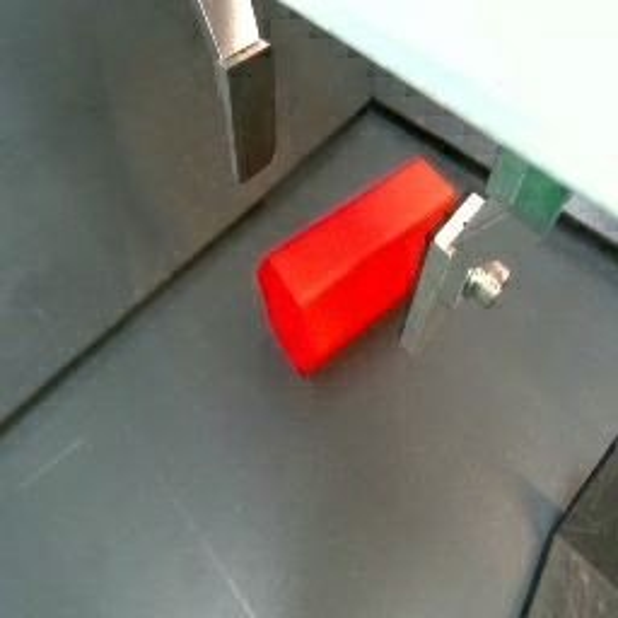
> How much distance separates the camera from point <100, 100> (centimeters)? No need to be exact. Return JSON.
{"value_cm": 20}
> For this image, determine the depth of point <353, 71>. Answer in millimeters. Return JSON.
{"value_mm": 288}
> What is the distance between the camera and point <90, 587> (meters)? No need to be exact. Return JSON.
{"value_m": 0.15}
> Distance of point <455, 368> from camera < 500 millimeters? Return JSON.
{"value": true}
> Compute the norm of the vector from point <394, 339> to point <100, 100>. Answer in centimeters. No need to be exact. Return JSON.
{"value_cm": 18}
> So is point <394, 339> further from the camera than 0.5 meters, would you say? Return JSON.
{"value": false}
